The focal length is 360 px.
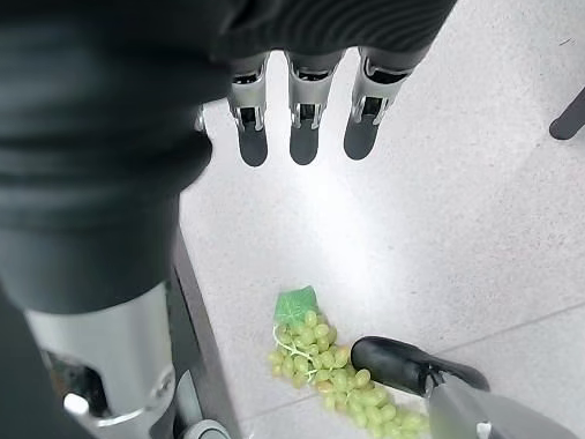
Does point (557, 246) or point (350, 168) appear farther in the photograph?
point (350, 168)

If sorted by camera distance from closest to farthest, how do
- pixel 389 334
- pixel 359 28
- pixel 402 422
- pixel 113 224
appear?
pixel 113 224
pixel 359 28
pixel 402 422
pixel 389 334

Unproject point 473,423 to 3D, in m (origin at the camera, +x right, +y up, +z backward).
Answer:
(0.099, -0.113, -0.205)

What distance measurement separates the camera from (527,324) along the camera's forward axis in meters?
0.513

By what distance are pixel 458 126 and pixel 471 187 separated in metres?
0.096

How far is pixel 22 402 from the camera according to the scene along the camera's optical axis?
29.4 cm

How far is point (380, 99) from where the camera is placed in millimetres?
159

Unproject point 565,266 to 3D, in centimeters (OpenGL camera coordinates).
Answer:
(35.6, -6.3, -51.6)

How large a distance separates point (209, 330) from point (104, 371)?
58.4 cm

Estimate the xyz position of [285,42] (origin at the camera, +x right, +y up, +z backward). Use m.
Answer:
(-0.002, 0.036, -0.078)

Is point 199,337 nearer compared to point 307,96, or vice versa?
point 307,96

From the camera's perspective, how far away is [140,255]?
0.065 m

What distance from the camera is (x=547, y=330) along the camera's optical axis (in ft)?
1.658

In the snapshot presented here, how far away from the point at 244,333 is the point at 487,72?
0.550 metres

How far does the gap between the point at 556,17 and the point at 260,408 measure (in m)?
0.729

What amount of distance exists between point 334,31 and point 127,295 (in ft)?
0.221

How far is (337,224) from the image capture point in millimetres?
605

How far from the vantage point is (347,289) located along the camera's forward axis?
0.580 m

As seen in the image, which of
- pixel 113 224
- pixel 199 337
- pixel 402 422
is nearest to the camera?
pixel 113 224

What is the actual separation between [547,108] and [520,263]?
0.222m

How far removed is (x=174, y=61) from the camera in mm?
54

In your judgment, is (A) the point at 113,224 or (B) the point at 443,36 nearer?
(A) the point at 113,224

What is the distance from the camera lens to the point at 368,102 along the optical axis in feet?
0.530
